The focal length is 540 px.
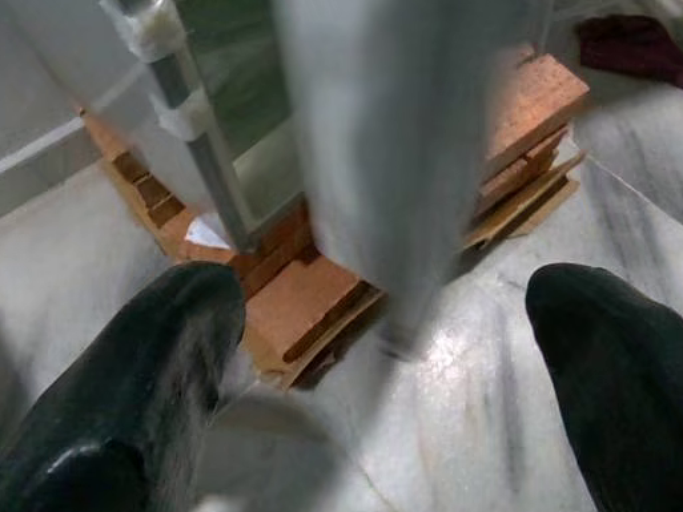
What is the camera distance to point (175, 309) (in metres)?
0.076

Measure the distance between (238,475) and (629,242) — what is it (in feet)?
2.177

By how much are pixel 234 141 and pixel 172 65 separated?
0.312ft

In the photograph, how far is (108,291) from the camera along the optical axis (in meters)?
0.819

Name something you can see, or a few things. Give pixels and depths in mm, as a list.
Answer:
- red cloth (646,48): 954 mm

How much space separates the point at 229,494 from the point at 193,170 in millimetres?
450

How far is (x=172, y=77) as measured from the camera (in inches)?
13.79

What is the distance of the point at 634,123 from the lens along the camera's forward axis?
2.968 feet

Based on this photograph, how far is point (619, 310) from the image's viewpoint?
0.246 feet

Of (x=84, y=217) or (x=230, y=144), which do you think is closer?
(x=230, y=144)

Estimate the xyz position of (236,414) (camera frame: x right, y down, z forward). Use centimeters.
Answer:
(-14.4, 21.6, 73.6)

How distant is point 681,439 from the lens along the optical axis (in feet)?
0.198

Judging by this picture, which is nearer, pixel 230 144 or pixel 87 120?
pixel 230 144

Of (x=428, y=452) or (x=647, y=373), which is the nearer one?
(x=647, y=373)

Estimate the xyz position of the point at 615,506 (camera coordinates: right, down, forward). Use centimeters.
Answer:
(3.8, 3.5, 7.4)

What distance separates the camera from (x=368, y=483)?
0.695m

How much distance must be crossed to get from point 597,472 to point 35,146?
93.6 cm

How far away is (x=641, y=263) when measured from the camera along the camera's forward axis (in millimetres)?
804
